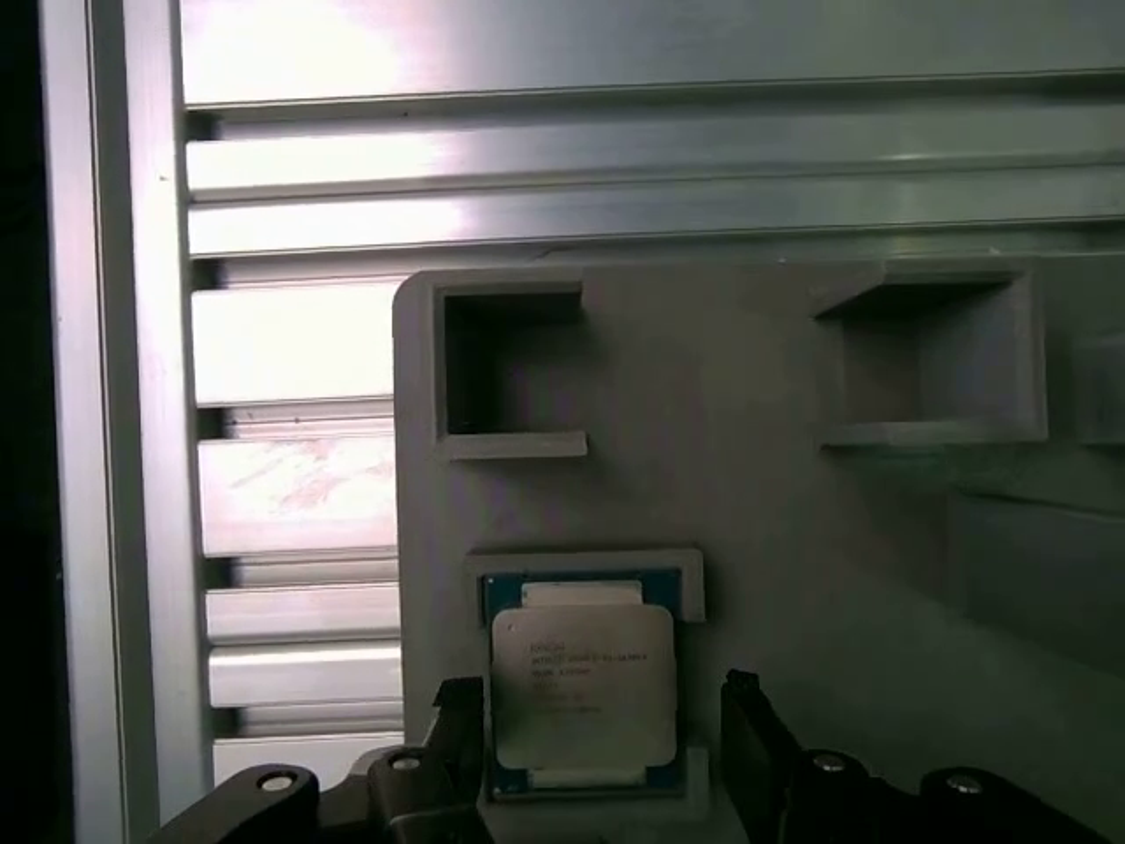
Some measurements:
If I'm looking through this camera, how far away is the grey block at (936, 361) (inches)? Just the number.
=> 6.7
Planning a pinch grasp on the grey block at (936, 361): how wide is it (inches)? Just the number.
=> 1.9
